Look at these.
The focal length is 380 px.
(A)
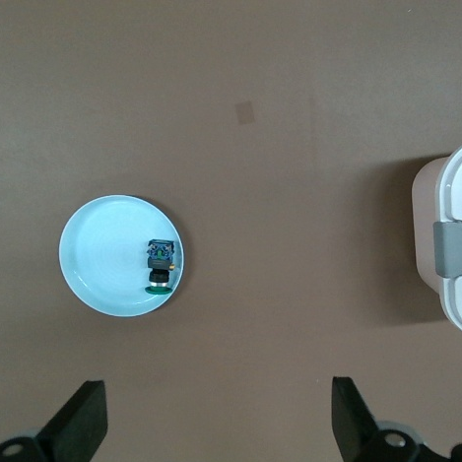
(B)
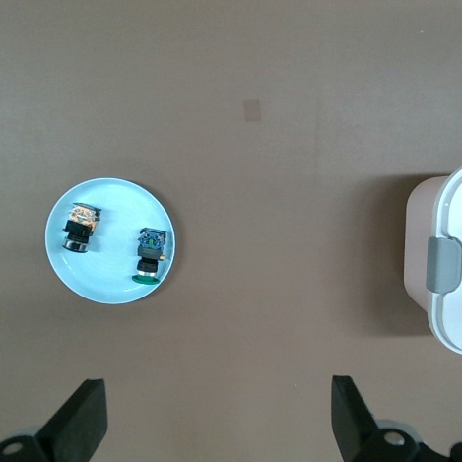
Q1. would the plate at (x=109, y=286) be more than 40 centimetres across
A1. Nope

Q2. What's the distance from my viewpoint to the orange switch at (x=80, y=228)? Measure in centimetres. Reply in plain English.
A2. In this image, the depth of the orange switch at (x=80, y=228) is roughly 53.1 centimetres.

